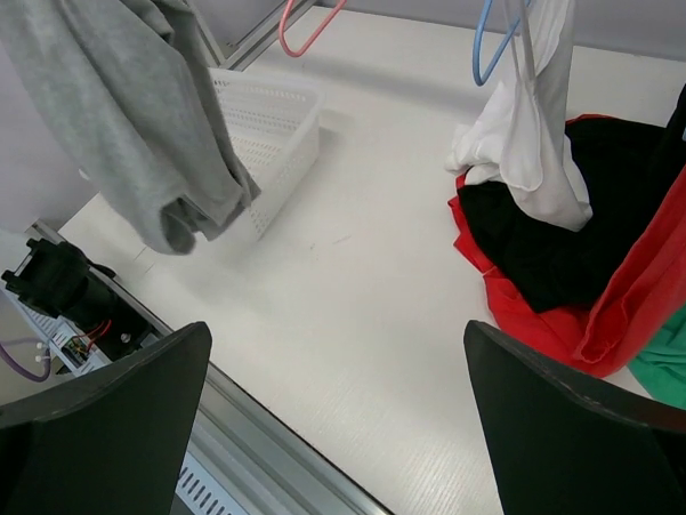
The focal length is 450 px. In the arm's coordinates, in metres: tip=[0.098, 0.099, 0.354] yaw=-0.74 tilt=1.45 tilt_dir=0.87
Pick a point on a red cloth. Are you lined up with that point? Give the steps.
Red cloth: at (659, 276)
Spot straight below the gripper: (430, 481)
Error right in the picture ≈ 0.185 m
Error up in the picture ≈ 0.103 m
Picture right, in the arm's axes = (cos(yaw), sin(yaw)) = (cos(-0.74), sin(-0.74)) = (0.738, -0.674)
Picture up, in the arm's axes = (-sin(yaw), cos(yaw)) = (0.674, 0.738)
Move = error right · picture right + error up · picture up = 0.185 · (0.738, -0.674) + 0.103 · (0.674, 0.738) = (0.206, -0.049) m
Goal = tip + move = (0.098, 0.099) + (0.206, -0.049) = (0.304, 0.050) m
Distance to move = √(0.206² + (-0.049)²) = 0.212 m
Lined up (within 0.02 m)? 0.212 ≥ 0.02, so no
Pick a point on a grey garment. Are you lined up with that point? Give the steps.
Grey garment: at (113, 73)
Spot straight below the gripper: (430, 481)
Error right in the picture ≈ -0.192 m
Error up in the picture ≈ 0.261 m
Picture right, in the arm's axes = (cos(yaw), sin(yaw)) = (cos(-0.74), sin(-0.74)) = (0.738, -0.674)
Picture up, in the arm's axes = (-sin(yaw), cos(yaw)) = (0.674, 0.738)
Move = error right · picture right + error up · picture up = -0.192 · (0.738, -0.674) + 0.261 · (0.674, 0.738) = (0.034, 0.322) m
Goal = tip + move = (0.098, 0.099) + (0.034, 0.322) = (0.132, 0.421) m
Distance to move = √(0.034² + 0.322²) = 0.324 m
Lined up (within 0.02 m)? 0.324 ≥ 0.02, so no
